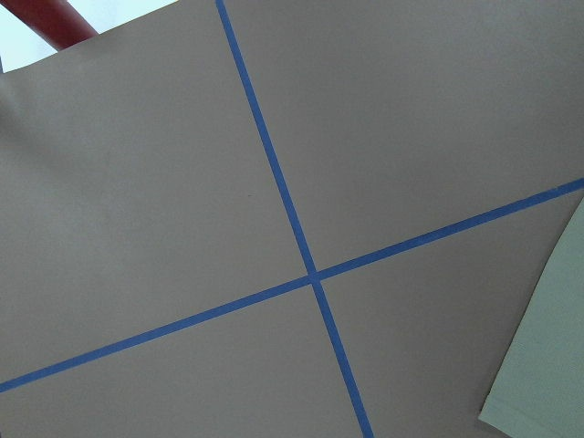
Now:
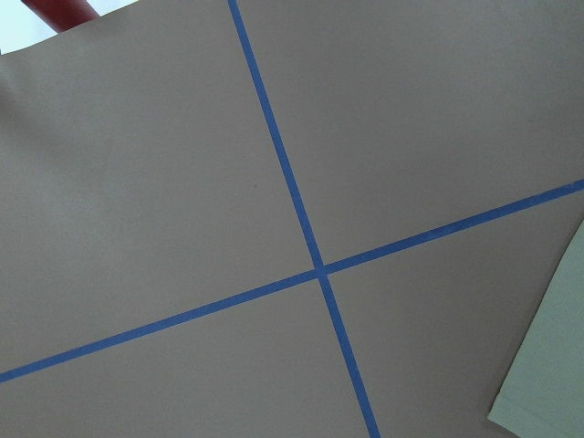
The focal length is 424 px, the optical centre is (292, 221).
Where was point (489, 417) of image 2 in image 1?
[480, 417]
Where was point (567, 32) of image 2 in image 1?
[548, 41]
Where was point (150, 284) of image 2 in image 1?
[148, 292]
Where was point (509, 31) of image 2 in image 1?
[492, 41]
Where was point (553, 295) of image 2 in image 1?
[539, 296]
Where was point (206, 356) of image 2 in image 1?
[204, 362]
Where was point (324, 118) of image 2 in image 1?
[315, 128]
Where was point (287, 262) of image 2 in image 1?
[281, 269]
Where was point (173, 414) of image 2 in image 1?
[173, 419]
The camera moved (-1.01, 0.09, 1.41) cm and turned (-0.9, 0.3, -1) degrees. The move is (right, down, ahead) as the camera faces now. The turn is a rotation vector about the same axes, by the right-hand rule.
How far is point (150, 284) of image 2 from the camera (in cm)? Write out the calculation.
In image 1: (148, 292)
Lens distortion: small
Corrected for the turn = (148, 292) rotated by (0.9, -0.3, 1) degrees = (145, 283)
Parallax in x = 145 - 150 = -5 px, too small to triangulate
Depth ≈ 47.3 cm
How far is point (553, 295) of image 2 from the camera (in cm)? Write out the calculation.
In image 1: (539, 296)
Lens distortion: small
Corrected for the turn = (539, 296) rotated by (0.9, -0.3, 1) degrees = (534, 293)
Parallax in x = 534 - 553 = -19 px
Pixels from centre = 534 - 292 = 242 px
Depth = (focal length · move right - pixels from centre · move ahead) / parallax = (424 · (-1.01) - 242 · 1.41) / (-19) = (-428.24 - 341.22) / (-19) = -769.46 / (-19) = 40.5 cm
